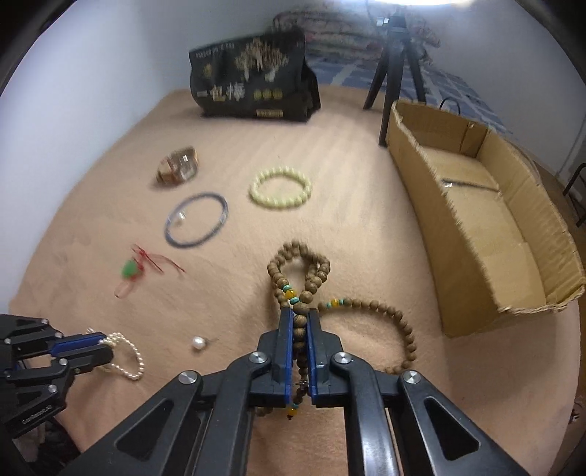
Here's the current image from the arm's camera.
> Of the two, the spot at pixel (218,205) and the spot at pixel (441,348), which is closest to the camera? Reply in plain English.
Of the spot at pixel (441,348) and the spot at pixel (218,205), the one nearer the lens is the spot at pixel (441,348).
> Give me the depth of the spot at pixel (260,67). (Unit: mm) A rough figure will do. Reply in plain English.
The spot at pixel (260,67) sits 249 mm from the camera.
> I want to know how far the spot at pixel (336,103) is from the spot at pixel (218,205). (Unit: mm) A rough figure will do. Reply in plain English.
The Euclidean distance from the spot at pixel (336,103) to the spot at pixel (218,205) measures 299 mm.
> If you measured straight from the spot at pixel (260,67) to the spot at pixel (271,341) with a ruler, what would you get in mm? A rough figure will do. Reply in plain English.
In the real scene, the spot at pixel (260,67) and the spot at pixel (271,341) are separated by 357 mm, point to point.
> The spot at pixel (419,292) and the spot at pixel (271,341): which is further from the camera? Reply in plain English.
Between the spot at pixel (271,341) and the spot at pixel (419,292), the one that lies farther from the camera is the spot at pixel (419,292).
> I'd like to know which is nearer the camera: the spot at pixel (154,346) or the spot at pixel (336,103). Reply in plain English.
Of the spot at pixel (154,346) and the spot at pixel (336,103), the camera is closer to the spot at pixel (154,346).
> How far apart, point to point, are the spot at pixel (419,292) and the spot at pixel (154,346) in mm? A rough figure will do. Reply in plain English.
The vector from the spot at pixel (419,292) to the spot at pixel (154,346) has a length of 212 mm.
